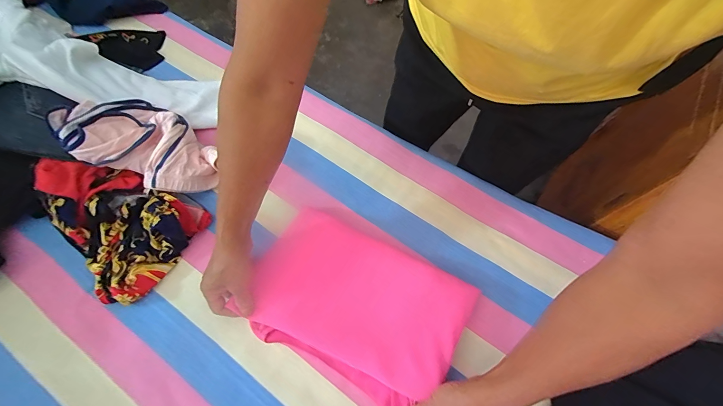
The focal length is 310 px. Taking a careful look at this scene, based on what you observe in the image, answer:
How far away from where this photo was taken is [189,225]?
1.536 ft

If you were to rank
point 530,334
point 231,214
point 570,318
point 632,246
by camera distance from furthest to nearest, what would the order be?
point 231,214 > point 530,334 > point 570,318 > point 632,246

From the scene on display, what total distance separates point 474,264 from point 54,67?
0.732m

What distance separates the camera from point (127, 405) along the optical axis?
0.419m

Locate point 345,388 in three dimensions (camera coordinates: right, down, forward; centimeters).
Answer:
(-2.1, 24.7, 40.7)

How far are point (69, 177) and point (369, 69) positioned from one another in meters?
1.145

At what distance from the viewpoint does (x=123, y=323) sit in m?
0.418

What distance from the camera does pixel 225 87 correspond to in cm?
30.9

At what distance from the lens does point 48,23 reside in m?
0.548

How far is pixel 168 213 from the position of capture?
17.41 inches

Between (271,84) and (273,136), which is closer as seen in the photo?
(271,84)

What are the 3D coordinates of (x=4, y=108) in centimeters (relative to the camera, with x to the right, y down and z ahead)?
(-53.1, -14.0, 45.4)

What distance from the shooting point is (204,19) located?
1320 mm

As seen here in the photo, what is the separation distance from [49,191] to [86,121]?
0.114m

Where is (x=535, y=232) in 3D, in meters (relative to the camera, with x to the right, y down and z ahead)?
(0.289, 0.049, 0.507)

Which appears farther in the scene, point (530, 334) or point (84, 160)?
point (84, 160)

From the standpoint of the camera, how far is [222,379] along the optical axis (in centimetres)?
41.2

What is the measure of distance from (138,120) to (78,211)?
0.172 metres

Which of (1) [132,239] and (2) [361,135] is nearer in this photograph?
(1) [132,239]

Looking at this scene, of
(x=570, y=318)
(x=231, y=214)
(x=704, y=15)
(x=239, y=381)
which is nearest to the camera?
(x=704, y=15)

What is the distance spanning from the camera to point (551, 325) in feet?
0.934

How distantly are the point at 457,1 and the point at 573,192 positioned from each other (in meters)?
0.666

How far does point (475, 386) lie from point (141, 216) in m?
0.487
